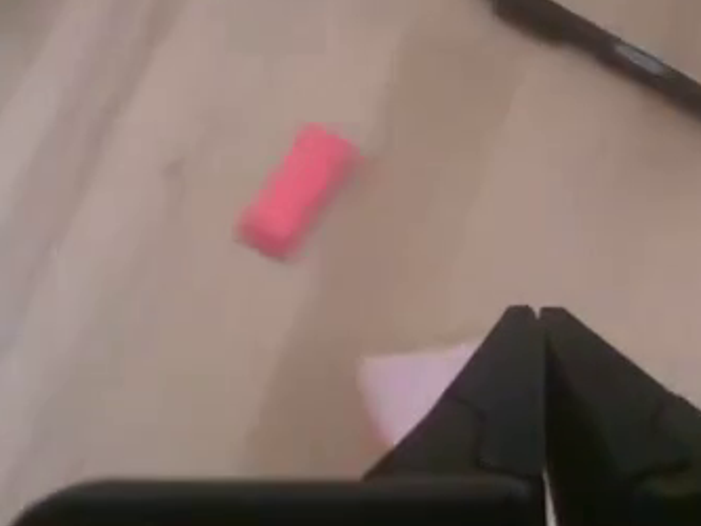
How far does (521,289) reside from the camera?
232mm

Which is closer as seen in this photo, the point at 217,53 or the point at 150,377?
the point at 150,377

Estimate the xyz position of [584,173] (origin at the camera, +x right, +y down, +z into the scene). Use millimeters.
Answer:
(85, -33, 238)

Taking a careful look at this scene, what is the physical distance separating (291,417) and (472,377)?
166 mm

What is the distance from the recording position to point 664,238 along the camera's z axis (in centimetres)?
22.8

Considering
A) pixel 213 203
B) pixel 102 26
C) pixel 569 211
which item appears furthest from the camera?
pixel 102 26

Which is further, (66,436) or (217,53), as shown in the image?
(217,53)

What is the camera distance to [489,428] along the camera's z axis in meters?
0.07

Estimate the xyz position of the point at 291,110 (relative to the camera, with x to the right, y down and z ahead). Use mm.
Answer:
(-21, -58, 264)

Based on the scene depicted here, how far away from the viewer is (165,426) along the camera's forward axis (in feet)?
0.79

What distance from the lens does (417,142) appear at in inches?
9.92

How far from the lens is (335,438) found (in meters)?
0.23

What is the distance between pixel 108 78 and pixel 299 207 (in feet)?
0.32

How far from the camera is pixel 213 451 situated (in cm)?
23.7

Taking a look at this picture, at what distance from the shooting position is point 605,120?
242mm

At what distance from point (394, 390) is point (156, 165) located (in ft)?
0.40

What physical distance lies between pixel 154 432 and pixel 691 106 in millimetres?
221
